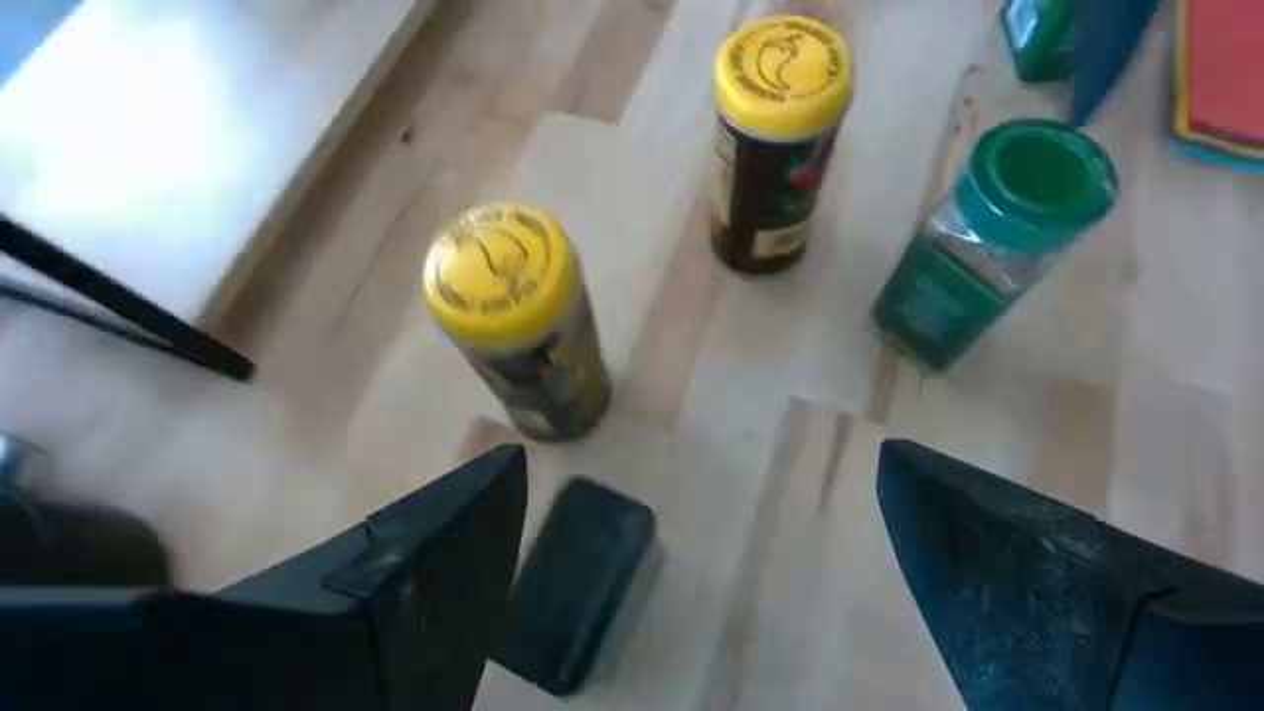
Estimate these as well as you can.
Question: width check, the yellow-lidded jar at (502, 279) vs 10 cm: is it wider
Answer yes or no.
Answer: no

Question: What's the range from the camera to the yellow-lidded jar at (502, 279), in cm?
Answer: 19.1 cm

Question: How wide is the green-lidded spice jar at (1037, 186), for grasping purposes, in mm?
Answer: 41 mm

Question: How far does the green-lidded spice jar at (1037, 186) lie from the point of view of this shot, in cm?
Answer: 19.3 cm

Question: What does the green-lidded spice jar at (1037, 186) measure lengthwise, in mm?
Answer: 106 mm

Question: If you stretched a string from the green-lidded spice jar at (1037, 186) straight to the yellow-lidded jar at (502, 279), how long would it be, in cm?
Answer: 16.5 cm

